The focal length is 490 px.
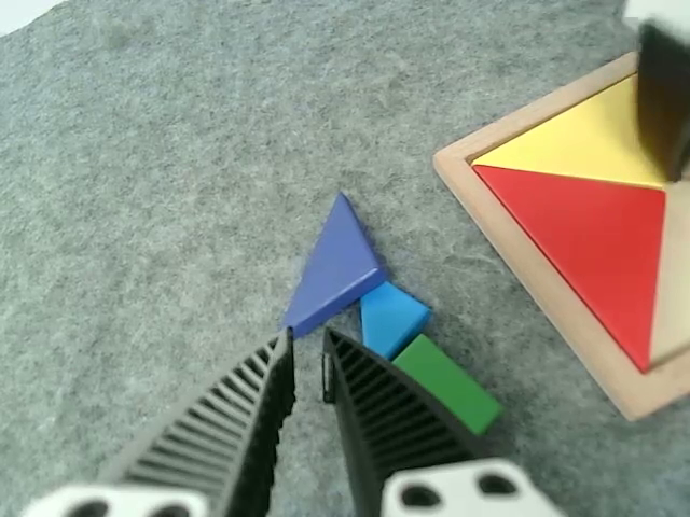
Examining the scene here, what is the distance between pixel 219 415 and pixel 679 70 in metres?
0.143

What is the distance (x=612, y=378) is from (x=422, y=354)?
0.060m

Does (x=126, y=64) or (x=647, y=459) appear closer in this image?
(x=647, y=459)

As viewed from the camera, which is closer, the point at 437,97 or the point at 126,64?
the point at 437,97

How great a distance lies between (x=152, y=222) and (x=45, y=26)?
233mm

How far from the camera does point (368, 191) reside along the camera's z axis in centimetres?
21.6

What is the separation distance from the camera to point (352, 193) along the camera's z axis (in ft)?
0.717

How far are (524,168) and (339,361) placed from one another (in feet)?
0.412

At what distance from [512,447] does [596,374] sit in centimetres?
3.6

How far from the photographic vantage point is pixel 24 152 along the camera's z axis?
290mm

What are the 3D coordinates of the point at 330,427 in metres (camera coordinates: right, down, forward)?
(-0.005, 0.058, 0.170)

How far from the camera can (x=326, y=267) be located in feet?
0.617

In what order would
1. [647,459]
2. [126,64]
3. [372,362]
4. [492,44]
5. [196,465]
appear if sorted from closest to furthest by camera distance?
[196,465], [372,362], [647,459], [492,44], [126,64]

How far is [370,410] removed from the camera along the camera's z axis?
10.1 centimetres

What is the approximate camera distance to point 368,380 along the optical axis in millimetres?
114

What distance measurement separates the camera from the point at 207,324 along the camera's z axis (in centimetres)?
20.2

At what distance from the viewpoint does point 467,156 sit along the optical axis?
0.209 meters

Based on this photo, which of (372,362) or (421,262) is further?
(421,262)

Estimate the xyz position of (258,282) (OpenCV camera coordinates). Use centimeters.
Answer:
(-3.6, 0.9, 20.7)

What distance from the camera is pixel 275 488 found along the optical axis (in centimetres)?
16.3

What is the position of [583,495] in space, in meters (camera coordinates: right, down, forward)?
(0.070, 0.069, 0.143)

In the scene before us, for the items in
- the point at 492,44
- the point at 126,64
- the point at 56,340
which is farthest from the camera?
the point at 126,64

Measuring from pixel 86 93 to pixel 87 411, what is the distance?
20.6 centimetres
